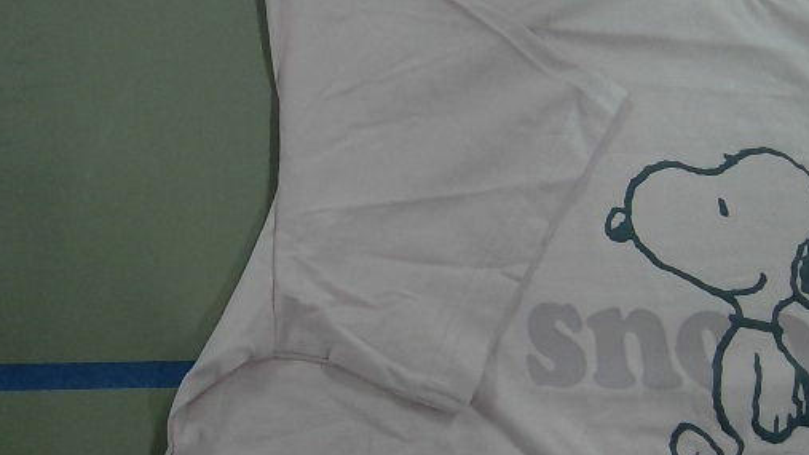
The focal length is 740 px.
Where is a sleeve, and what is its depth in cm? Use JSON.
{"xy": [442, 139], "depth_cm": 33.0}
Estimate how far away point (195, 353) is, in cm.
28.9
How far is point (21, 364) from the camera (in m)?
0.278
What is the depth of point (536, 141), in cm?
33.6
